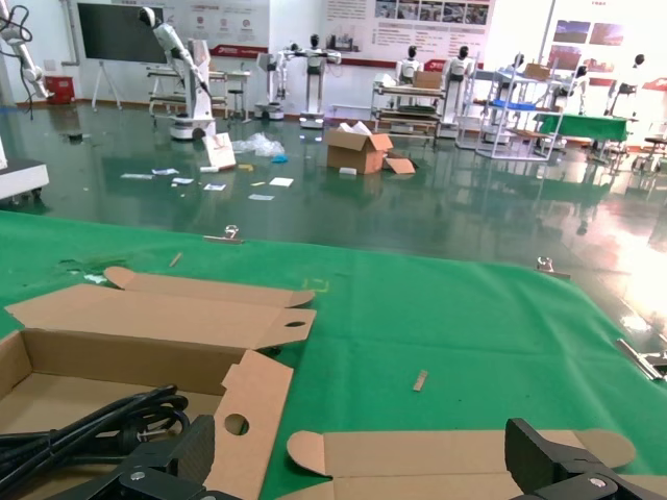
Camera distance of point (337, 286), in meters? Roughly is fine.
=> 0.62 meters
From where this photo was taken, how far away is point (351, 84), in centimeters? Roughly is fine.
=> 567 centimeters
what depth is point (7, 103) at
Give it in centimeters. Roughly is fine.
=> 523 centimeters
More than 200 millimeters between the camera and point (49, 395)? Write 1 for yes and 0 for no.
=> 1
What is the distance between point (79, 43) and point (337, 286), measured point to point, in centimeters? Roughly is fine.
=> 658 centimeters
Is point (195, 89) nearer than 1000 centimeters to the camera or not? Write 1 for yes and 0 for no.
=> 1
